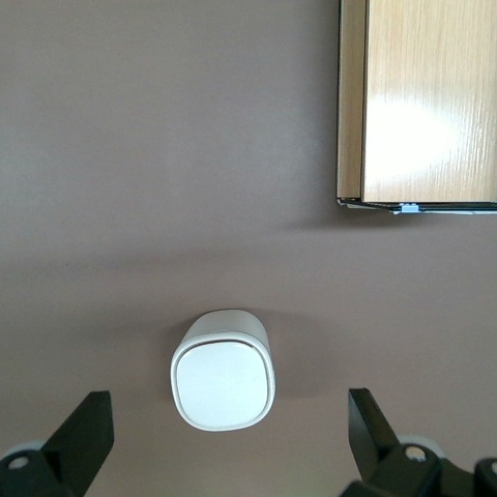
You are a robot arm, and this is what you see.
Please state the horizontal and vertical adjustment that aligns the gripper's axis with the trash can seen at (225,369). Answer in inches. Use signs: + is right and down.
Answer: (-1.4, 5.7)
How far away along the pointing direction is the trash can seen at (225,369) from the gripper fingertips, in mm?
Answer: 342
